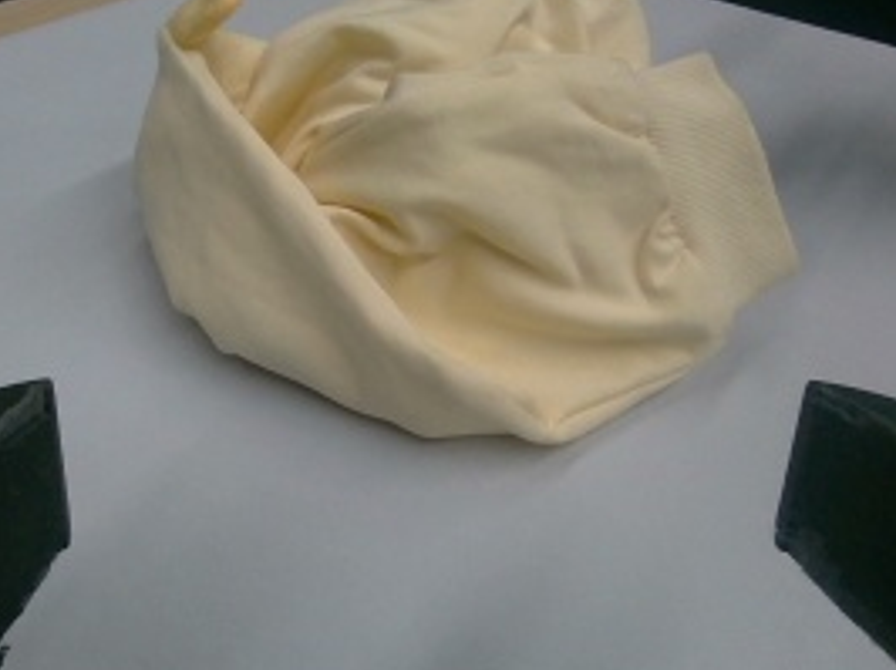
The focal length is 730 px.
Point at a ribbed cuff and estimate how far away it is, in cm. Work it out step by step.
Location: (722, 173)
Opposite edges: (679, 63), (754, 290)
Span in the image = √((754 - 679)² + (290 - 63)²) = 239 px
True span ≈ 7.5 cm
Depth = focal length · true span / span in the image = 730 · 7.5 / 239 = 22.9 cm
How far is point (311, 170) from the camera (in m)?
0.215
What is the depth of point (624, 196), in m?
0.218
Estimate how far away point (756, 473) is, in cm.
21.8
